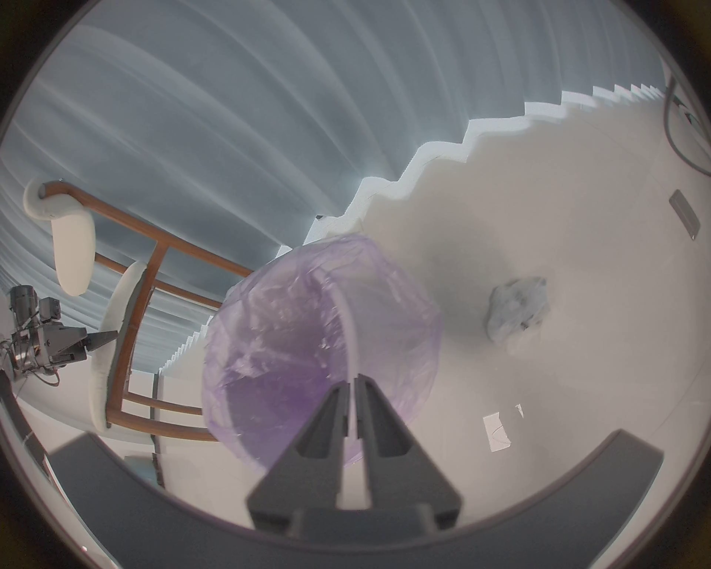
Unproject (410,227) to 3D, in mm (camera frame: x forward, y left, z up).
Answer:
(432, -131, 135)

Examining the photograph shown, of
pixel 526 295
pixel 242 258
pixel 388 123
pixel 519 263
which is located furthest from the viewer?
pixel 242 258

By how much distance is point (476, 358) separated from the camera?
0.268 m

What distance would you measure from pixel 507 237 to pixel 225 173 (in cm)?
65.4

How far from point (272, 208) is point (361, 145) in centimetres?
29.9

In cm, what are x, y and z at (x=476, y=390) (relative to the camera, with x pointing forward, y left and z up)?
(24.7, -19.1, -16.6)

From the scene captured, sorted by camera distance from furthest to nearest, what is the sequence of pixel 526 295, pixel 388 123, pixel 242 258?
pixel 242 258, pixel 388 123, pixel 526 295

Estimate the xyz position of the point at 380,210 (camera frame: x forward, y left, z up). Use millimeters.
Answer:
(503, -69, 203)

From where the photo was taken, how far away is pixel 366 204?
54.4cm

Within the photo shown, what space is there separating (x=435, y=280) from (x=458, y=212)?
169 millimetres

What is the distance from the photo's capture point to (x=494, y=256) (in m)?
0.306

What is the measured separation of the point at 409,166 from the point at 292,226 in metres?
0.402

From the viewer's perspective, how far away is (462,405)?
25.0 centimetres

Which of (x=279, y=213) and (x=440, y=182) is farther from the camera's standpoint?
(x=279, y=213)

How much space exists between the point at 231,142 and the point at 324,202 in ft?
0.954

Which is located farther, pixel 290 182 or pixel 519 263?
pixel 290 182

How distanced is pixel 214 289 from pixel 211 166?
476 millimetres

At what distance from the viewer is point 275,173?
44.2 centimetres

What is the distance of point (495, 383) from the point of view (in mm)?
235

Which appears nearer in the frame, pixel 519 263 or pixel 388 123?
pixel 519 263

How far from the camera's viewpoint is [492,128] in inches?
14.97

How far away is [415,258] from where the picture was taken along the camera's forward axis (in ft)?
1.311

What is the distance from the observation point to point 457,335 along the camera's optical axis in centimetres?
29.9
